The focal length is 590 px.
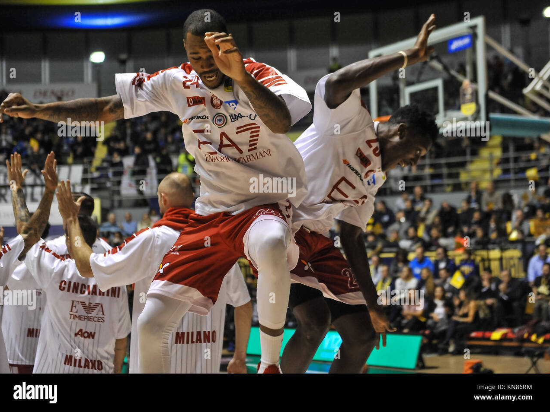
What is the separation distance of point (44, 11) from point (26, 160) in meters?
5.86

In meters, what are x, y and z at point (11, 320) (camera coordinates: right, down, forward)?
(-2.01, 0.87, 4.48)

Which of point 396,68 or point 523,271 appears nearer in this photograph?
point 396,68

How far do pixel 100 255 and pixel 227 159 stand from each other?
0.90 m

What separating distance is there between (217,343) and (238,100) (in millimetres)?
1749

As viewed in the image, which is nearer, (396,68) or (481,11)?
(396,68)

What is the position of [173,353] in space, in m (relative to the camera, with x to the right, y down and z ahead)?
(-0.65, 0.94, 3.77)

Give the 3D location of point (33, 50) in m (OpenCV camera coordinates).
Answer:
(-8.99, -5.79, 21.94)

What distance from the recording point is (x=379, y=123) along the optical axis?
3.83 m

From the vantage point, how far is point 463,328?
992cm

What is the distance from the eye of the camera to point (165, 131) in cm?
1946

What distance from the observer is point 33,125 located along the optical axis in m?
19.5

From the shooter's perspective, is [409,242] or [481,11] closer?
[409,242]

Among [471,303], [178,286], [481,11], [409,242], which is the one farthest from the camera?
[481,11]

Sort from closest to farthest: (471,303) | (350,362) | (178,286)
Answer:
(178,286) < (350,362) < (471,303)

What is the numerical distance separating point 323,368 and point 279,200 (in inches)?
226

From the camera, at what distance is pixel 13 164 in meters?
3.67

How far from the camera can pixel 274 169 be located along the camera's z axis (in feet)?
9.66

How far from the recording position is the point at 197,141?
2985mm

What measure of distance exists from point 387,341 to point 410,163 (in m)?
5.91

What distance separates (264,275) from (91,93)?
20118mm

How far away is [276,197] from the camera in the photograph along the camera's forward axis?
2.95 metres

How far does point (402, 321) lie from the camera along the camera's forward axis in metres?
10.4
